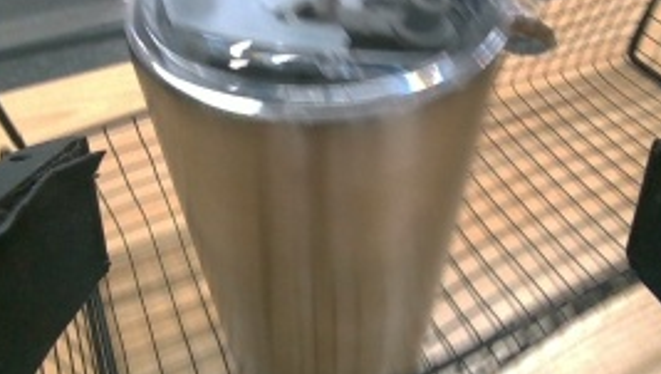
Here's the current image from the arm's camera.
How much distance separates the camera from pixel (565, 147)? ~31.0 centimeters
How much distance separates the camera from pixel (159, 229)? ~28.0 centimeters
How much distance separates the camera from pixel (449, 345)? ~23.7 centimeters
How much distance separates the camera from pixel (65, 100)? ~34.8 centimeters
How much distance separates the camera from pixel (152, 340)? ~24.2 centimeters
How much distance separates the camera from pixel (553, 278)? ~25.6 centimeters
